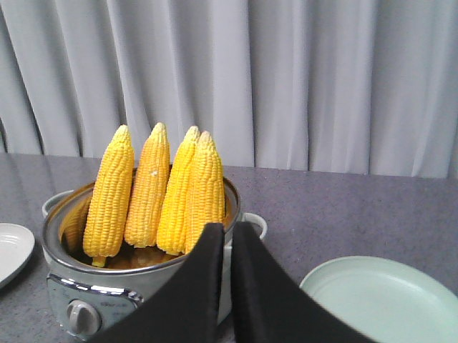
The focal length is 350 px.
Along the gripper's pointing direction, how far is the fingertip plane from the corn near (154, 189) in mm? No need to be exact.

approximately 342 mm

Operator question: is the green plate near (386, 297) to the gripper's left in this view? Reply YES or NO.

NO

Determine how far the end effector tips are from the pot near (79, 293). Measure in mm. No need to be exact.

approximately 288 mm

Where is the green plate near (386, 297) vertically relative to where my hand is pointing, in the wrist camera image in mm? No need to be exact.

down: 255 mm

What is the depth gap between the gripper fingertips and the green plate near (386, 297), along the approach direction only in mm? No need to be exact.

approximately 256 mm

